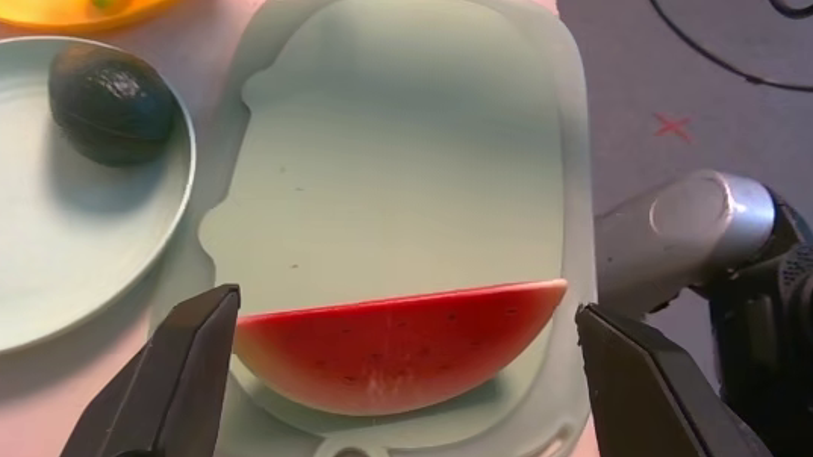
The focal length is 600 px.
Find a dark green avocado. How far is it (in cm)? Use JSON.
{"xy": [111, 103], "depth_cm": 29.8}
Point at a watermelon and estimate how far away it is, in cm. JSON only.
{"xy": [404, 353], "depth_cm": 22.1}
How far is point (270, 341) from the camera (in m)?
0.206
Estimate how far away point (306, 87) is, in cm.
36.1
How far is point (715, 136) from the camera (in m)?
1.215
